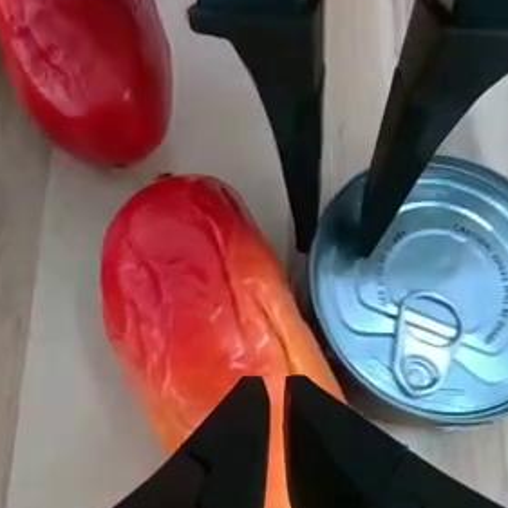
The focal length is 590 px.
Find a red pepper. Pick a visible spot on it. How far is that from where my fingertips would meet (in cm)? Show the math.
Where the fingertips would meet: pixel (276, 398), depth ≈ 10.9 cm
Red pepper: pixel (80, 35), depth ≈ 16.9 cm
Forward = object depth - fingertip depth = 16.9 - 10.9 = 6.0 cm
Right of the fingertips ≈ -5.1 cm
Down from the fingertips ≈ -9.5 cm
Total distance = √(forward² + right² + down²) = √(6.0² + (-5.1)² + (-9.5)²) = 12.3 cm
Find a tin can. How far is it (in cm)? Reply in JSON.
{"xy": [445, 313], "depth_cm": 17.8}
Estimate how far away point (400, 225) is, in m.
0.187
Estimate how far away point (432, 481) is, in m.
0.066
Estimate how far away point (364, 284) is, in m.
0.180
